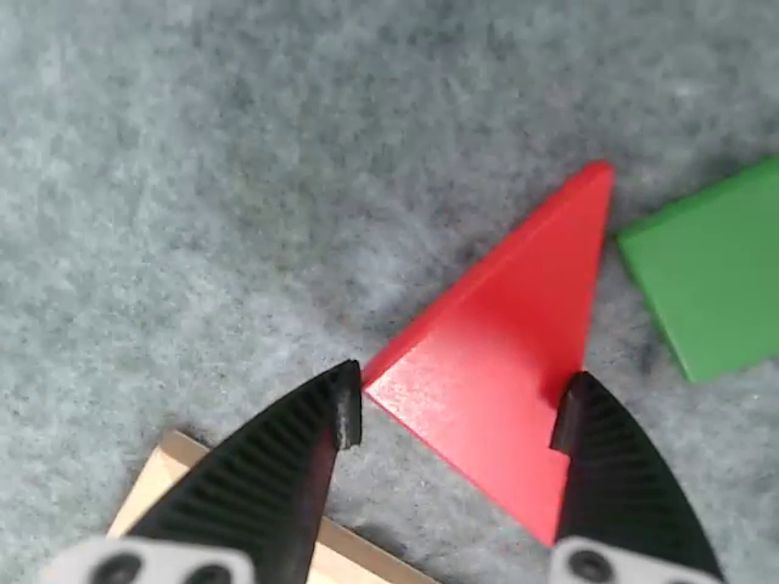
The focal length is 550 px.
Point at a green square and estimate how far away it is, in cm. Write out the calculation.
Position in the image: (718, 269)
Edge pixels: (694, 195), (768, 356)
Apparent span = √((768 - 694)² + (356 - 195)²) = 177 px
True span ≈ 3.6 cm
Distance = focal length × true span / apparent span = 550 × 3.6 / 177 = 11.2 cm
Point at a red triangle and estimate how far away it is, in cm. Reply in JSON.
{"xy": [505, 353], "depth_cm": 11.3}
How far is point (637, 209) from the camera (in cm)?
11.2
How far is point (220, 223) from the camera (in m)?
0.130
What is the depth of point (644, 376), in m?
0.126
